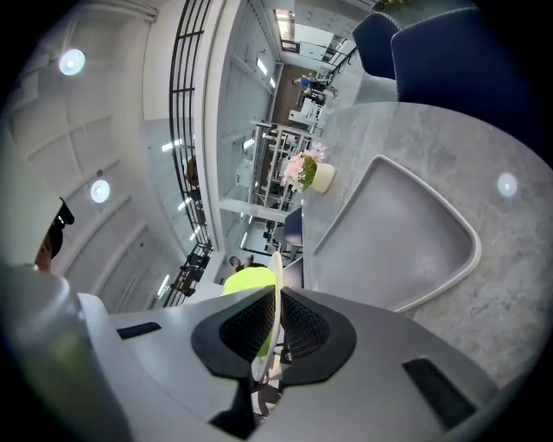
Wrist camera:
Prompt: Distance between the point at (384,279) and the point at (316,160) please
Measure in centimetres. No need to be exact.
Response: 49 cm

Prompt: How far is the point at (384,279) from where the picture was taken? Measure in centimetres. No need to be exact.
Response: 17 cm

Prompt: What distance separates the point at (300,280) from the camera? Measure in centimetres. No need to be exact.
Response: 67 cm

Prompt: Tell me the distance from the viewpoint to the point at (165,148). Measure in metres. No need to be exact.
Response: 3.53 m

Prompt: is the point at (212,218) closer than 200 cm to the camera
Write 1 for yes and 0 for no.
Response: 0

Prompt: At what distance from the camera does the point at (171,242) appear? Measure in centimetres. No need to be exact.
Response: 517 cm

